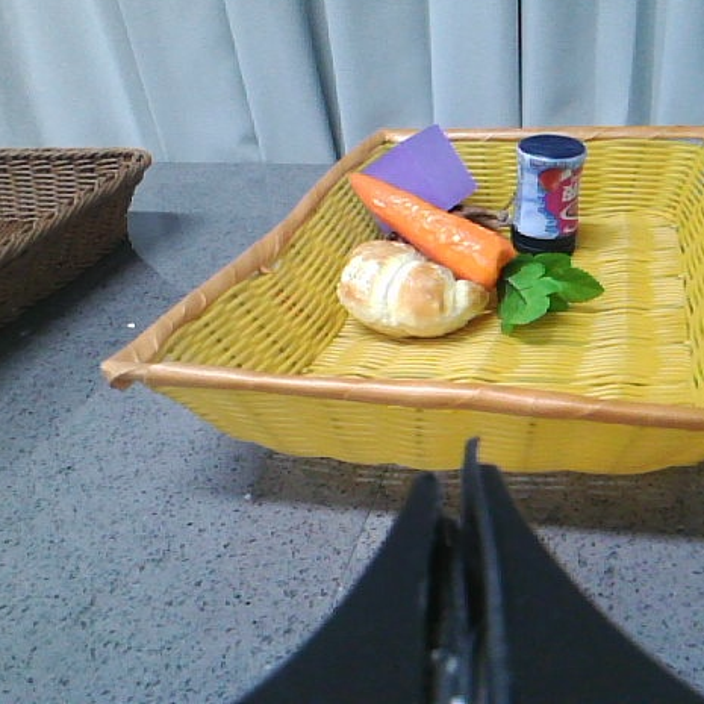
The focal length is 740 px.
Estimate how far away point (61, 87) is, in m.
0.820
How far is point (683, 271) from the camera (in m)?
0.507
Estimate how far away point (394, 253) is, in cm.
44.9
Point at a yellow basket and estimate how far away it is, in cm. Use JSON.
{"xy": [692, 359], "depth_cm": 41.4}
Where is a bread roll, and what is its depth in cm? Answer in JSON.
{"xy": [392, 288], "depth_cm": 43.0}
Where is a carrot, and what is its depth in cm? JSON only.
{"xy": [464, 246], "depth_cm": 47.0}
